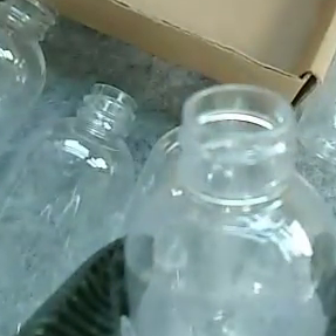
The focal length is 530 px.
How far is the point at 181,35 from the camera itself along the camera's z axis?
19.1 cm

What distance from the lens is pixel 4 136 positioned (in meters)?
0.220

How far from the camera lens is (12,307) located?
0.205 metres

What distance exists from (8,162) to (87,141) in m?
0.030

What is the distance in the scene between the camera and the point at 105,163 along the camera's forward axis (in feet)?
0.712

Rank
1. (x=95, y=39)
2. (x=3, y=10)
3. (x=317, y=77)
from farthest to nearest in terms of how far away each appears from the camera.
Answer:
(x=95, y=39), (x=3, y=10), (x=317, y=77)

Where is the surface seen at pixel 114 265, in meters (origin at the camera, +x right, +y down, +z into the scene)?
(-0.011, 0.020, 0.115)

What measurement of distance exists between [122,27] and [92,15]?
0.51 inches

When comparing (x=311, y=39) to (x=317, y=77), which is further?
(x=311, y=39)

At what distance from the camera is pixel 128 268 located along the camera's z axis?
11.6 centimetres

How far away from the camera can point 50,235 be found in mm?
211

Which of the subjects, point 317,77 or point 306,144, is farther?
point 306,144

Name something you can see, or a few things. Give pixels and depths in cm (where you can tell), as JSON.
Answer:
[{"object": "cardboard box", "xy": [96, 2], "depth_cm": 19.8}, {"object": "clear held bottle", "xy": [231, 207]}]

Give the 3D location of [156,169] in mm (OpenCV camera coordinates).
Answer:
(-5, 0, 216)

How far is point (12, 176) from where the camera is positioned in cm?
21.6

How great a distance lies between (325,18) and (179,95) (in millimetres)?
68

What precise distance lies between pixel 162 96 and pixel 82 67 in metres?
0.035

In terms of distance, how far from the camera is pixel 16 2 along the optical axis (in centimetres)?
20.8
